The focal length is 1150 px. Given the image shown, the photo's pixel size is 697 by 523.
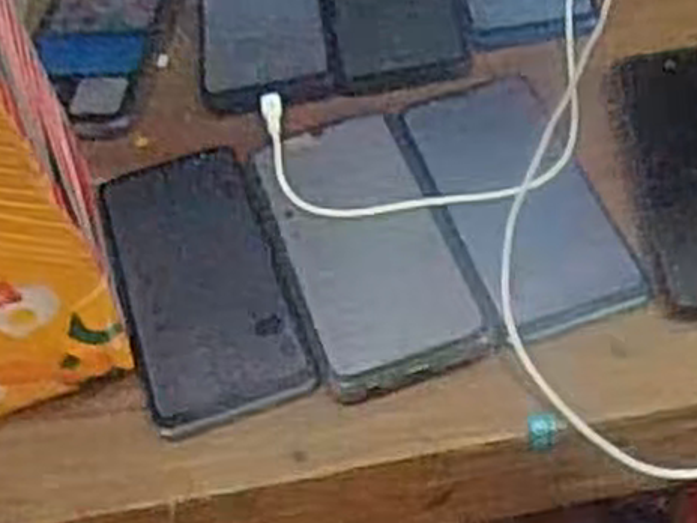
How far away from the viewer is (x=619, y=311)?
508 millimetres

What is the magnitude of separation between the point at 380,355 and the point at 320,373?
28mm

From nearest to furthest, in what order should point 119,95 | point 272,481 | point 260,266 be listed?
point 272,481 → point 260,266 → point 119,95

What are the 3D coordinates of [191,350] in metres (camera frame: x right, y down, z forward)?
(-0.070, 0.040, 0.525)

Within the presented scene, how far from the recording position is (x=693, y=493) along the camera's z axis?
0.827m

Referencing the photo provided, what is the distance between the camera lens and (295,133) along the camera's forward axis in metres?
0.600

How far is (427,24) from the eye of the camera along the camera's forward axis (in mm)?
639

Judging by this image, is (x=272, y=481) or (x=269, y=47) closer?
(x=272, y=481)

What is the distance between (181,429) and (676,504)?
46.6 centimetres

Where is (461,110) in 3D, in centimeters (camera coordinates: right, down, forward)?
(5.9, -7.8, 59.7)

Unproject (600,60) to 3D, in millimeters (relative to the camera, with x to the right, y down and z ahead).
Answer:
(136, -108, 615)

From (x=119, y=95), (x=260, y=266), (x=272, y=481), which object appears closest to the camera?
(x=272, y=481)

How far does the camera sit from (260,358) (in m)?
0.518

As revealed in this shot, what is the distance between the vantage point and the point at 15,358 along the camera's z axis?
19.41 inches

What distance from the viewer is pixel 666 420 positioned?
48.4cm

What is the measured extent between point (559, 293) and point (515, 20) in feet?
0.612

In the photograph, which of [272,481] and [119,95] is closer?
[272,481]

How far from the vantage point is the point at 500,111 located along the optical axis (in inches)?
23.18

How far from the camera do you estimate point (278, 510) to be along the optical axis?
0.501 meters

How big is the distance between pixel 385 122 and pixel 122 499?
9.15 inches

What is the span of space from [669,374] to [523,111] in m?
0.165
